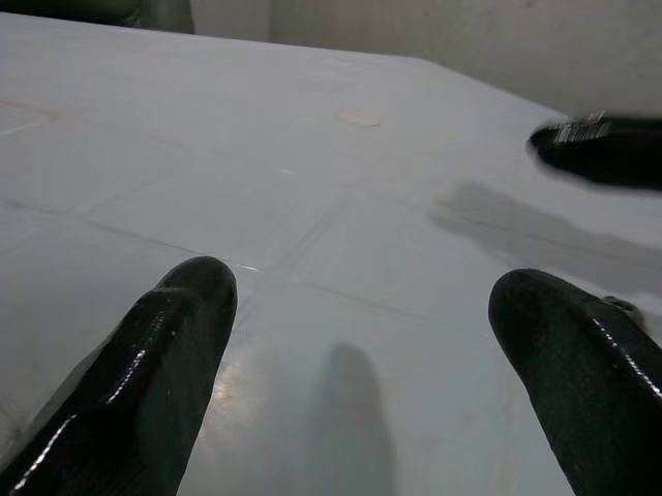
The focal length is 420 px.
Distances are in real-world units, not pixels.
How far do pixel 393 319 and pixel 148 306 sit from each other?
0.122 m

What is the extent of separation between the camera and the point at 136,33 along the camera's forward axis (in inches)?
22.49

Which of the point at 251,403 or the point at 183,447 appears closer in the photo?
the point at 183,447

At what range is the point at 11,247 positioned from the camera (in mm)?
173

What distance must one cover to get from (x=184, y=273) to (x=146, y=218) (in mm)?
137

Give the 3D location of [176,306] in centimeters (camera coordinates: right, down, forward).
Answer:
(-2.8, 1.0, 7.2)

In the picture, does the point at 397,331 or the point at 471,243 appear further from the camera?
the point at 471,243

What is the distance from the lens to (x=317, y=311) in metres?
0.173

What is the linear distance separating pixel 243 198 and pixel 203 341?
0.558 ft

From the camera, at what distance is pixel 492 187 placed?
0.321 metres

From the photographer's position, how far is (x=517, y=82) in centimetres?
85.9

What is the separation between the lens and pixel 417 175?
31.7 centimetres

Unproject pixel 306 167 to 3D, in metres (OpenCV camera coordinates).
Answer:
(-0.021, -0.056, 0.293)

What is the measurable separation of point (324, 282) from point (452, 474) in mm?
93

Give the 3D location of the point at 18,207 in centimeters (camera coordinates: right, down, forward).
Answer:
(-15.1, -2.0, 19.7)

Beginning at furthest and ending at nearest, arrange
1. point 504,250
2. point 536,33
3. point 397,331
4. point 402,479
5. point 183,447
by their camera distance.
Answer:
point 536,33 > point 504,250 > point 397,331 > point 402,479 > point 183,447

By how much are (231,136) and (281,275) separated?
169 millimetres

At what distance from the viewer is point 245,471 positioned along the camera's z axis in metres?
0.113

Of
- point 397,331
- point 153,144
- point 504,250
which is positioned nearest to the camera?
point 397,331

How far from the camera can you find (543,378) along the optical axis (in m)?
0.081

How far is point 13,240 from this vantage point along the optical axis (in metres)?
0.177

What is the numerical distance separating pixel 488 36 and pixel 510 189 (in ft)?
2.289

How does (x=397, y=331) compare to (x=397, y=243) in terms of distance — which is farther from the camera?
(x=397, y=243)
